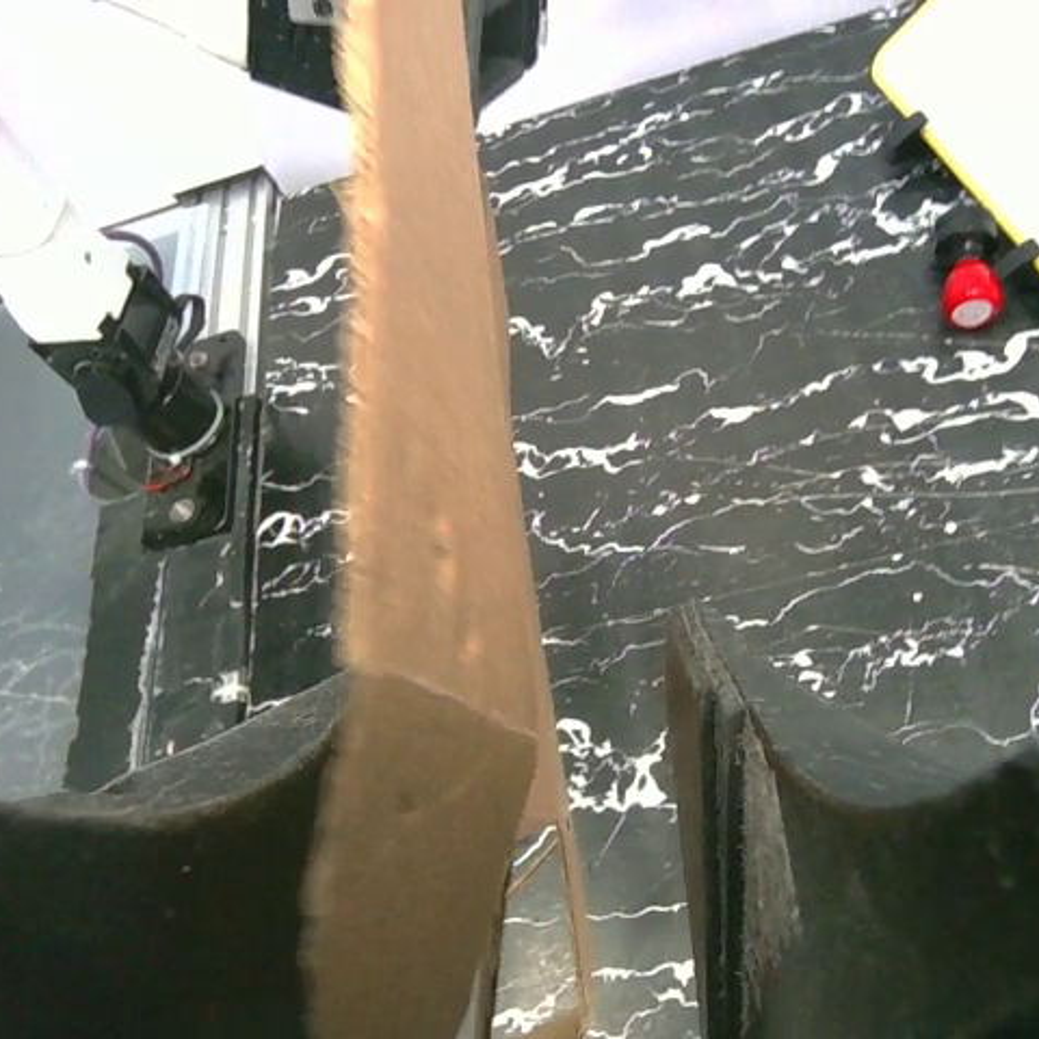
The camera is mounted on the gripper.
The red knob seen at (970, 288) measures 4 centimetres across.
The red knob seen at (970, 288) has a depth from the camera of 53 centimetres.
